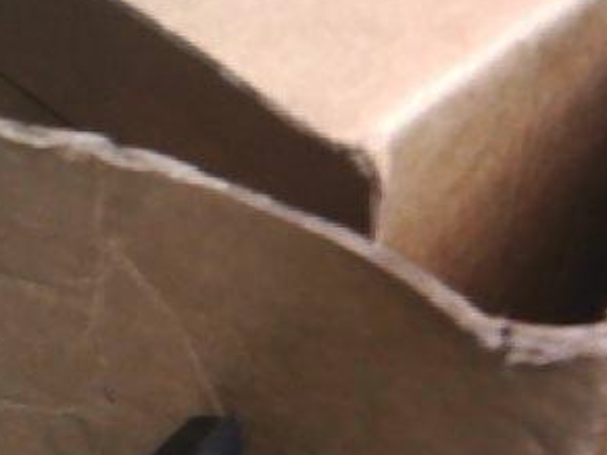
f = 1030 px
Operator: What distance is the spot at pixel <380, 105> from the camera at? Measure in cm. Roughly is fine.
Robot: about 11 centimeters
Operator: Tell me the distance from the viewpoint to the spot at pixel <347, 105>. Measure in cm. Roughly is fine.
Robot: about 11 centimeters
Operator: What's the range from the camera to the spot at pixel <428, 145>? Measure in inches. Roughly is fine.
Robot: about 4 inches
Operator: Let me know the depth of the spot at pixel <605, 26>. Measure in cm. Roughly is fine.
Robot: about 13 centimeters
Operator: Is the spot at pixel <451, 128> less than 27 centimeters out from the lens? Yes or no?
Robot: yes
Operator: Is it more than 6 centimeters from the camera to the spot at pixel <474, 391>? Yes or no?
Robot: yes
